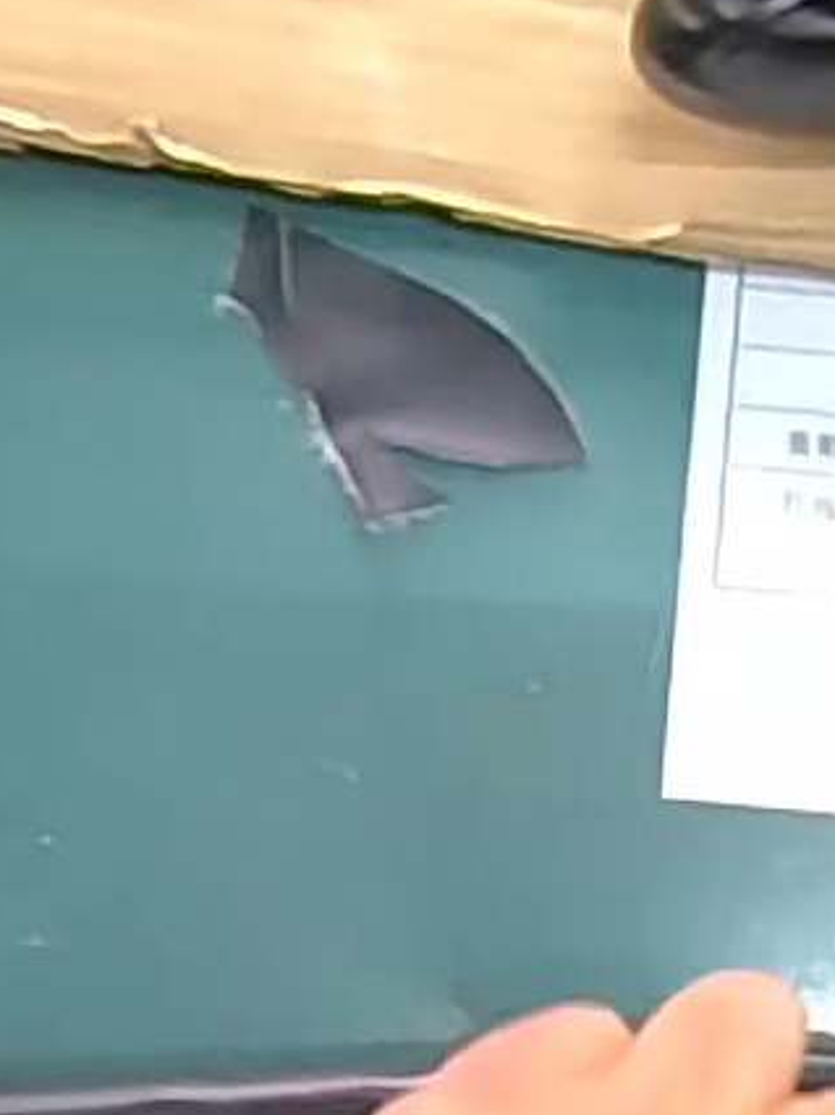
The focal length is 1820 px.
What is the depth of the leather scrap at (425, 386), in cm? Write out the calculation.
Endpoints: (249, 203), (439, 509)
Physical size ≈ 5.9 cm
Size in the image = √((439 - 249)² + (509 - 203)²) = 360 px
Depth = focal length × physical size / size in the image = 1820 × 5.9 / 360 = 29.8 cm
